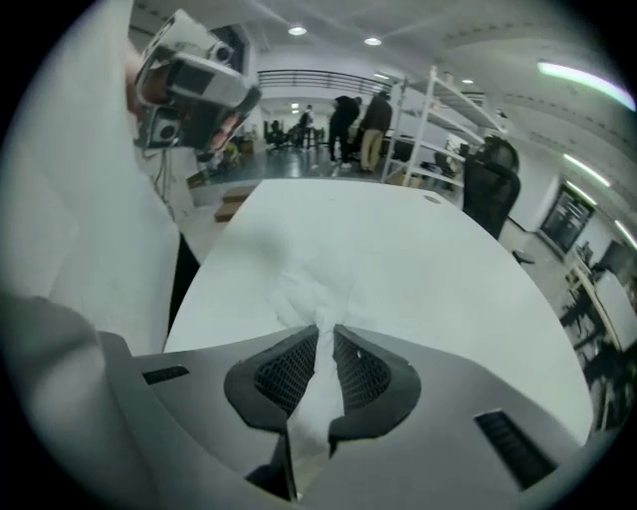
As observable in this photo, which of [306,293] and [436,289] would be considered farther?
[436,289]

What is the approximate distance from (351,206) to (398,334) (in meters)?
0.24

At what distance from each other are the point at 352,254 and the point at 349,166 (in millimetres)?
3250

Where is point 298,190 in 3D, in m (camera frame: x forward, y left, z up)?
(0.337, 0.064, 0.151)

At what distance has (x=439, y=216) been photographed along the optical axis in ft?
0.99

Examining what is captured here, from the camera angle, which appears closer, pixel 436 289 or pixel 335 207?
pixel 436 289

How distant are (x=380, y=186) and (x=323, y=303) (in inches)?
16.28

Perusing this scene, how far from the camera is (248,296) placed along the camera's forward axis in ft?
0.44

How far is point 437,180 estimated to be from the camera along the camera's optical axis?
2.88 meters

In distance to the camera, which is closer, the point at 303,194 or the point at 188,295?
the point at 188,295

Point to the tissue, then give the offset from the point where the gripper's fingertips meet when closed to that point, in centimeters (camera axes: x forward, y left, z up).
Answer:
[303,295], offset (1.7, 1.1, 1.8)

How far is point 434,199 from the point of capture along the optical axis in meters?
0.39

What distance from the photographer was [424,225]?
258mm

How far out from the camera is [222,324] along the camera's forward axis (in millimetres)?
110

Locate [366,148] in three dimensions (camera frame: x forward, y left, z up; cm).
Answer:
(214.4, -69.0, 174.7)

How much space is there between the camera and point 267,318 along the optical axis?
4.69 inches

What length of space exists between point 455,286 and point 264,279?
0.23 m

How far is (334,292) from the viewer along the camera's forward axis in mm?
130
